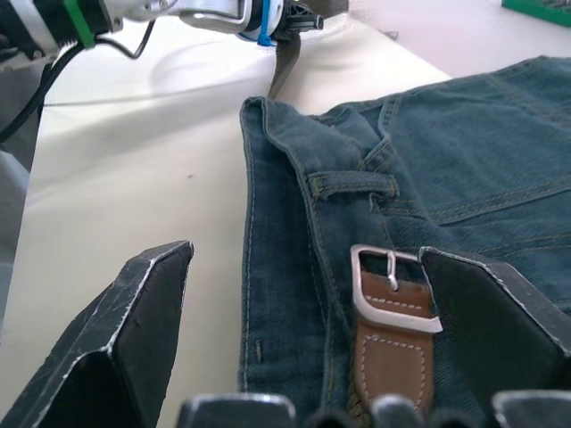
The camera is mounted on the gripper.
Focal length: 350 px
**Would you say the spot at x=271, y=316 or the spot at x=527, y=80 is farther from the camera? Tell me briefly.**
Probably the spot at x=527, y=80.

**Find the depth of the buckle near x=393, y=283. I need it in cm. Tell me briefly.**
The buckle near x=393, y=283 sits about 14.8 cm away.

**Taking the spot at x=525, y=328 as the reference, how far behind it is the spot at x=384, y=232 in depth in cm? Tell me briefly.**
That's about 11.4 cm.

**camera to the spot at x=209, y=100 distance pls
I need it in cm. Tell me briefly.**
Close to 32.5 cm.

